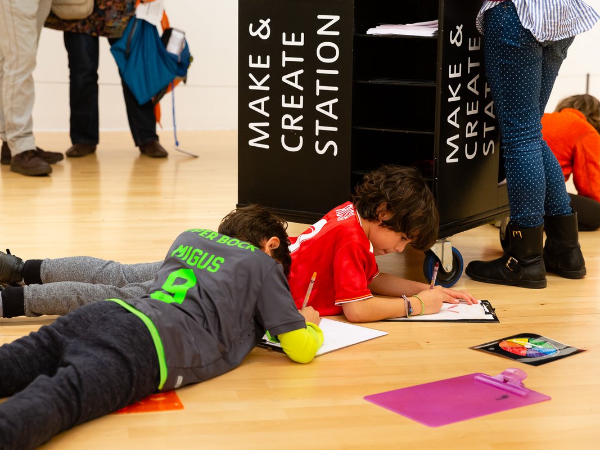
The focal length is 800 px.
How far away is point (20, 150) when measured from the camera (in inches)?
164

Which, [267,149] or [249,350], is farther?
[267,149]

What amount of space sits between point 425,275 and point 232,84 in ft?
13.2

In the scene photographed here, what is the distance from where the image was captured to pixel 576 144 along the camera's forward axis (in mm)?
3069

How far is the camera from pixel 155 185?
3.93 metres

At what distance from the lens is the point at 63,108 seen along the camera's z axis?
584 cm

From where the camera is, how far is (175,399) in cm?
159

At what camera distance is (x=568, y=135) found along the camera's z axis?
3071 millimetres

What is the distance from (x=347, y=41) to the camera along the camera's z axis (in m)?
2.43

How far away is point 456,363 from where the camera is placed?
182cm

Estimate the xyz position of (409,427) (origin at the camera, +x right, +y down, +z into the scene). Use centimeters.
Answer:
(20, 37, 149)

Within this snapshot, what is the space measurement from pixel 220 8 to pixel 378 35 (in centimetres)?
384

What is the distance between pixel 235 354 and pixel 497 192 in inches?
50.9

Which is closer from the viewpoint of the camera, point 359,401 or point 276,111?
point 359,401

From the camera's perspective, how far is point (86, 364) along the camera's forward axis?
1.43 meters

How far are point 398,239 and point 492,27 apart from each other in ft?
2.30

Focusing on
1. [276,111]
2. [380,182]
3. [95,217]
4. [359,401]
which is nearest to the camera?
[359,401]

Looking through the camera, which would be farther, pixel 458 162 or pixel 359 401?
pixel 458 162

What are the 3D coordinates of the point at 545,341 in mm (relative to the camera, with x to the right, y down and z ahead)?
(595, 282, 1953)

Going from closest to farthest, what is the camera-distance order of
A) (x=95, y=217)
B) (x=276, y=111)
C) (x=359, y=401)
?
(x=359, y=401) < (x=276, y=111) < (x=95, y=217)

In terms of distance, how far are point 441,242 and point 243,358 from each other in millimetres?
809

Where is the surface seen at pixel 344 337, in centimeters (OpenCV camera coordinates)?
(11, 27, 196)

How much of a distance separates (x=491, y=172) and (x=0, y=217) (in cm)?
188
